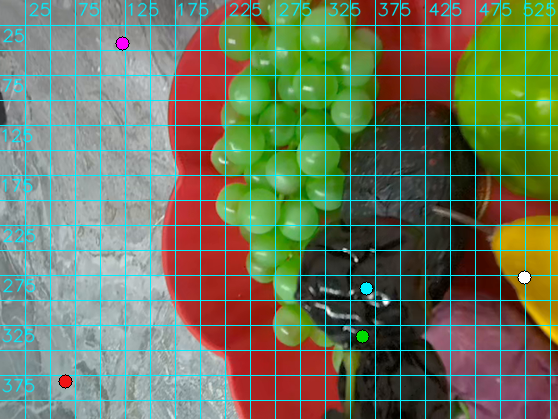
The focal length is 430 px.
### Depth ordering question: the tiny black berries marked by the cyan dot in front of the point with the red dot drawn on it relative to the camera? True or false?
true

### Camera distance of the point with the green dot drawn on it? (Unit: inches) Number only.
3.9

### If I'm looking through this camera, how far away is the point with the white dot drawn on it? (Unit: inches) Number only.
5.3

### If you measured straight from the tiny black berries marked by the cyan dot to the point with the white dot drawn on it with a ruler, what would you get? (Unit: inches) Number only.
2.9

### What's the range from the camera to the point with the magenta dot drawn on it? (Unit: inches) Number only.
13.0

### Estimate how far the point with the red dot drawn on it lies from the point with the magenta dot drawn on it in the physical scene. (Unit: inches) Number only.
9.4

